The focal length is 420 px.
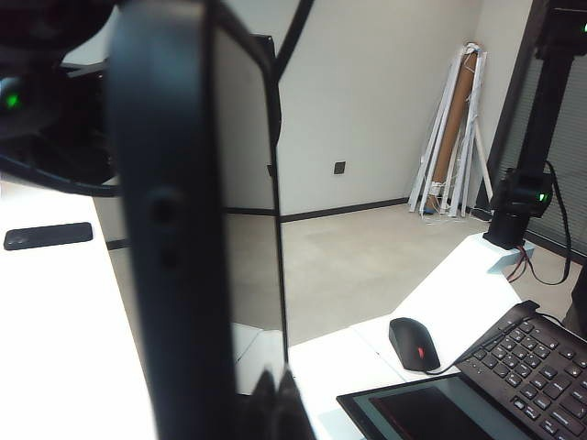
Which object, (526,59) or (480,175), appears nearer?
(526,59)

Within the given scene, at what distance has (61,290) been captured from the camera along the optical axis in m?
0.75

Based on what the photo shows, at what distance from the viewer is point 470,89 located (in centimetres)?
354.1

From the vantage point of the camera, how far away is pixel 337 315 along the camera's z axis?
2144mm

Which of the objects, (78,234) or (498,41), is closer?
(78,234)

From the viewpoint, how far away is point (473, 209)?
3.81 metres

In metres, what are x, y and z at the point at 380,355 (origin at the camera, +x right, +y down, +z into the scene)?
(0.128, 0.219, 0.679)

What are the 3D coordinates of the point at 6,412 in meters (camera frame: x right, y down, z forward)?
(-0.364, 0.237, 0.512)

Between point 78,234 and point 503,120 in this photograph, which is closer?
point 78,234

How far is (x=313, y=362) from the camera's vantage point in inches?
25.59

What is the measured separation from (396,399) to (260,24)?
2.40 metres

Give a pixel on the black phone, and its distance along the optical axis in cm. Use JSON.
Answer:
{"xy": [49, 236], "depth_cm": 91.8}

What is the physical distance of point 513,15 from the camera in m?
3.29

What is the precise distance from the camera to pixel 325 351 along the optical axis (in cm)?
67.7

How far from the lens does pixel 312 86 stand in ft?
9.39

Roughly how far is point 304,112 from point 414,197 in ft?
4.84

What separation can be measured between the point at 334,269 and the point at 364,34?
1653 mm

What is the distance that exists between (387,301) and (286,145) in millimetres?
1304
